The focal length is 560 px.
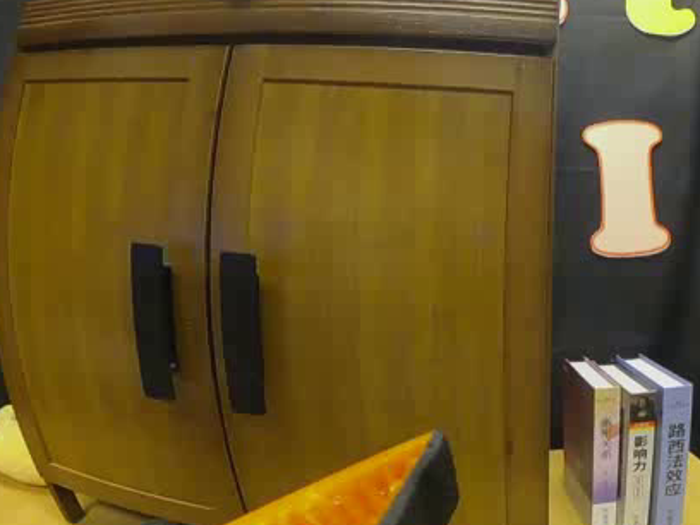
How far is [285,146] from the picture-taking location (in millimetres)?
403

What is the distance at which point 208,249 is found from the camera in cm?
42.6

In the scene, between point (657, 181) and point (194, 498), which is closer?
point (194, 498)

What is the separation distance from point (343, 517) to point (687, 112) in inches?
40.48

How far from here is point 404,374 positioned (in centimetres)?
40.5

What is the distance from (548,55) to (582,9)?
0.707 meters

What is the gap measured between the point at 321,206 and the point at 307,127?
0.066 meters

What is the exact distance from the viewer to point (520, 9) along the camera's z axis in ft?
1.181

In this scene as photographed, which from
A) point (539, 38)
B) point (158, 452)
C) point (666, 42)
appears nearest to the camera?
point (539, 38)

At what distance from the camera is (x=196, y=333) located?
0.436 m

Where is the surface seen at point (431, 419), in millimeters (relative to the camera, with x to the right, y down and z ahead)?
(54, 135, 406)

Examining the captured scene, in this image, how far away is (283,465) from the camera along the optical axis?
43.7 cm

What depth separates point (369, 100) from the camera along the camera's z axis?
0.388 metres

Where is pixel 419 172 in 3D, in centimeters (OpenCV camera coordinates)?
(4.8, -7.2, 38.6)

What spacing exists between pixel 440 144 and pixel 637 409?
354 mm

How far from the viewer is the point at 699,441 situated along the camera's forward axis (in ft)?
2.610

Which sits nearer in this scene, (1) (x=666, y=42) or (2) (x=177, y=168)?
(2) (x=177, y=168)

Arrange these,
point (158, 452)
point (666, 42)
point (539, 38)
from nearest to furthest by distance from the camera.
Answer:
point (539, 38) → point (158, 452) → point (666, 42)

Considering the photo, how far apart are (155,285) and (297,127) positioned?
0.171 meters

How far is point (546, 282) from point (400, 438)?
17.9 centimetres

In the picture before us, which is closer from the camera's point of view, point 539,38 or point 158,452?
point 539,38

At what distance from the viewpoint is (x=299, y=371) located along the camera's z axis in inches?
16.53

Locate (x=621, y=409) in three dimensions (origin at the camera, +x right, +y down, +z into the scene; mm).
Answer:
(261, 179, 497)
